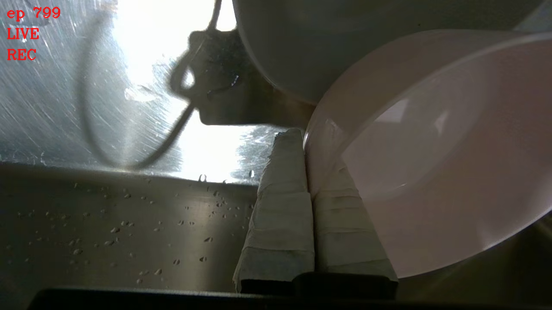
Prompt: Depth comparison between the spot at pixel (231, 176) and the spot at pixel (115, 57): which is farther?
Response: The spot at pixel (231, 176)

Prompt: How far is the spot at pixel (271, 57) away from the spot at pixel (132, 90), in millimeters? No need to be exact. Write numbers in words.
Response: Seventy-eight millimetres

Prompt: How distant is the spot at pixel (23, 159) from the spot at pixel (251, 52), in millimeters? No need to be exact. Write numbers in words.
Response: One hundred fifty-three millimetres

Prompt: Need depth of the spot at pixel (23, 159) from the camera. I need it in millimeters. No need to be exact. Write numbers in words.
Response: One hundred sixty-seven millimetres

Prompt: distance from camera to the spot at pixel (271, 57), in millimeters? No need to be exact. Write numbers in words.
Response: One hundred fifty-one millimetres

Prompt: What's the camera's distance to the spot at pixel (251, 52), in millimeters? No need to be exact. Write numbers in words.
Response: One hundred fifty millimetres

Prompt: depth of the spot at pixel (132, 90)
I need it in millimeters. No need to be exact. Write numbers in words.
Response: One hundred fifty-one millimetres

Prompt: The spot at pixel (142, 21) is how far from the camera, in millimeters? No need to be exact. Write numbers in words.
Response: One hundred thirty-three millimetres

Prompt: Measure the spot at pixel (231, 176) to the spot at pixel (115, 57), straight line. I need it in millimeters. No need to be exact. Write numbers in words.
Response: Ninety-six millimetres

